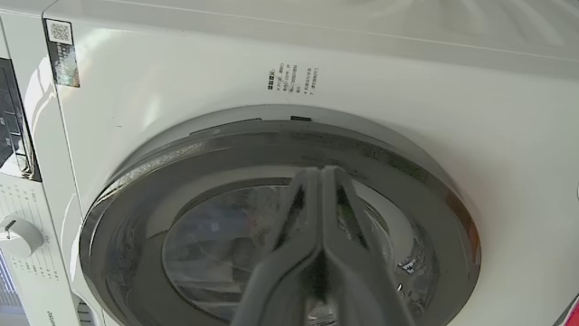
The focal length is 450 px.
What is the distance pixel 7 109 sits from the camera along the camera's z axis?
447 mm

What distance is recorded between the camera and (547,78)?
15.51 inches

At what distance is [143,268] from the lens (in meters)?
0.540

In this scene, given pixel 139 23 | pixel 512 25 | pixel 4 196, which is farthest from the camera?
pixel 4 196

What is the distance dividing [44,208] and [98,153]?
124 millimetres

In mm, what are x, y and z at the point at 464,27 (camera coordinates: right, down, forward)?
(185, -145, 454)

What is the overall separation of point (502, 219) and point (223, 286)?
35.8 centimetres

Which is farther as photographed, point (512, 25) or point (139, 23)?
point (512, 25)

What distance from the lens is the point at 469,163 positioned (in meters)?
0.461

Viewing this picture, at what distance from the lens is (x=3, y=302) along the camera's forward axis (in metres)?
1.901

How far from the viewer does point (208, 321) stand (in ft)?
2.055

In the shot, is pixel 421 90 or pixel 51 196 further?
pixel 51 196

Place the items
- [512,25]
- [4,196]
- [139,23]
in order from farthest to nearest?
[4,196]
[512,25]
[139,23]

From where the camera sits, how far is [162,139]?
435mm

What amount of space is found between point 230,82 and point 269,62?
43 mm

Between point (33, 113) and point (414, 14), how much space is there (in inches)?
16.18

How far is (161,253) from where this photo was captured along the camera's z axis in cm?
53.4

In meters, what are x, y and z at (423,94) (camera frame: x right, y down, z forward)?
(0.124, -0.065, 0.408)

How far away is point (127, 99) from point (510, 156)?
389 millimetres

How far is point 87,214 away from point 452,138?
1.251 ft

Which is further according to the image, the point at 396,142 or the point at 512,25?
the point at 512,25

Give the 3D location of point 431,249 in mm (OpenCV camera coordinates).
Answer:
(153, 93, 492)

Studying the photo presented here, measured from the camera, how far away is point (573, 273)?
0.581 meters
